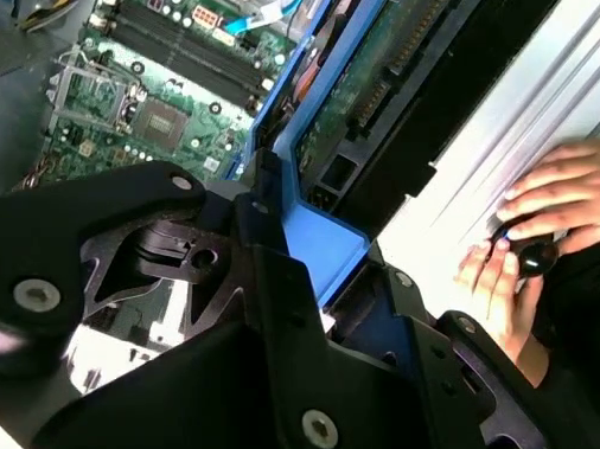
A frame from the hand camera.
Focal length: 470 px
- Which is farther away in this picture, the surface at <104, 127> or the surface at <421, 134>? Tell me briefly.
- The surface at <104, 127> is deeper.
- For this image, is the camera closer to the surface at <546, 1> or not, when compared with the surface at <555, 106>? True or false?
- True.
- How far back from the lens is the surface at <496, 379>? Round it. Tell me briefly.
- 11 centimetres from the camera.
- What distance is the surface at <103, 194> from the camera at? Round it. Tell me briefly.
- About 9 centimetres from the camera.
- What's the camera depth reading for the surface at <46, 115>? Round it. Tell me briefly.
- It's 41 centimetres away.
- how far away is the surface at <103, 194> from the surface at <555, 106>
Round it. Tell me briefly.
- Roughly 47 centimetres.
